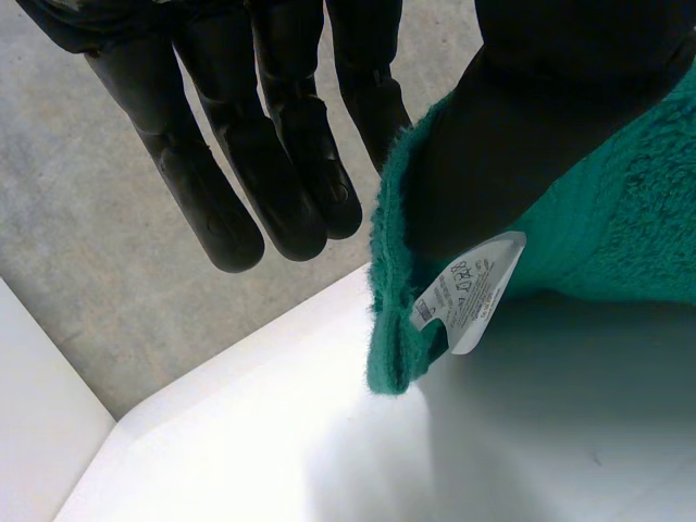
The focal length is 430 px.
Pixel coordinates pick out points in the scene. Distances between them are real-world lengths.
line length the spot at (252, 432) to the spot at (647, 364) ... 29.5 centimetres
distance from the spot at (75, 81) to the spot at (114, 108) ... 5.7 centimetres
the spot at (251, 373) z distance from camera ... 50.4 centimetres
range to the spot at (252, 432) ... 36.6 centimetres
